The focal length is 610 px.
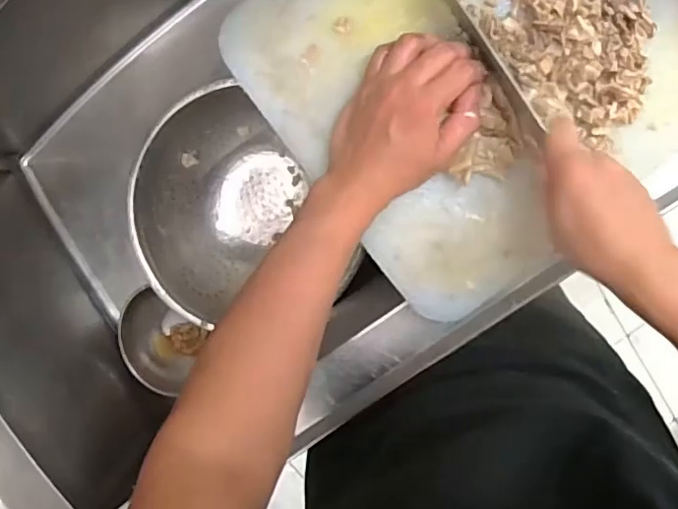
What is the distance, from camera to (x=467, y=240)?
0.51 metres

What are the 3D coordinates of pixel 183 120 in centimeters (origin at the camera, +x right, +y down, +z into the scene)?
(-22.9, -18.6, 82.6)

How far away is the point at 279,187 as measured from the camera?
0.91 metres

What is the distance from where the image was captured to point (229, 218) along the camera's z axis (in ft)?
2.98

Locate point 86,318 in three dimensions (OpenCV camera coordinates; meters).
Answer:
(-0.420, 0.090, 0.922)

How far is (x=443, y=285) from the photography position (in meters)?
0.52

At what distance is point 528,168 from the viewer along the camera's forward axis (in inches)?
20.23

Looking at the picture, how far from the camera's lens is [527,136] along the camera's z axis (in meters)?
0.50

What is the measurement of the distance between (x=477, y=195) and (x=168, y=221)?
1.637 feet

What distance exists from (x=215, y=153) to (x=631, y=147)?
594 mm

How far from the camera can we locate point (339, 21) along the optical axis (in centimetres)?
48.8

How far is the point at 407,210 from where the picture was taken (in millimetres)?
511

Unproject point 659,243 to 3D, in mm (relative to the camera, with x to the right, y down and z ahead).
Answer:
(217, -10, 372)

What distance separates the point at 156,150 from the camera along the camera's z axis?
82.1 cm
